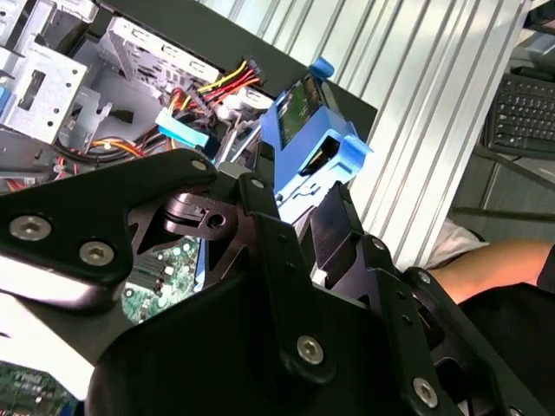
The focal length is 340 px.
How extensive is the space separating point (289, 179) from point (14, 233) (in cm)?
13.8

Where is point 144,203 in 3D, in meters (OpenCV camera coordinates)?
(-0.033, -0.001, 0.085)

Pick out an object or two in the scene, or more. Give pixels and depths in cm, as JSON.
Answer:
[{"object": "keyboard", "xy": [525, 118], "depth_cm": 67.2}]

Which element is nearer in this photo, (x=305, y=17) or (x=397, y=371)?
(x=397, y=371)

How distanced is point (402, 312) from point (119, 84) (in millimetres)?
410

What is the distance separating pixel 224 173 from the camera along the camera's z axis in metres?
0.121

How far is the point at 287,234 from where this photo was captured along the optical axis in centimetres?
9.5

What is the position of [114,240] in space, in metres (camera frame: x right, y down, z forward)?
(-0.033, 0.007, 0.069)

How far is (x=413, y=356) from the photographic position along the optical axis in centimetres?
7.8

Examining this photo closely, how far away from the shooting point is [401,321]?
8.7 cm

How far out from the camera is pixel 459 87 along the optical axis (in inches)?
21.16

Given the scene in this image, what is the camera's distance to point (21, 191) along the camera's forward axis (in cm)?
6.9

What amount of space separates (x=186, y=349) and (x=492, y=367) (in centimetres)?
8.2

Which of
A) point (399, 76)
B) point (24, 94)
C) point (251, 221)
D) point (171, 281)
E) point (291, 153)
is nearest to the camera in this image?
point (251, 221)

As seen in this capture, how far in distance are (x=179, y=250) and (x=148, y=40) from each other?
0.237 meters

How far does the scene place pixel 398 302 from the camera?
0.094 metres

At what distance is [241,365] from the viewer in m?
0.064

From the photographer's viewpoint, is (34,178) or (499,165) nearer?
(34,178)
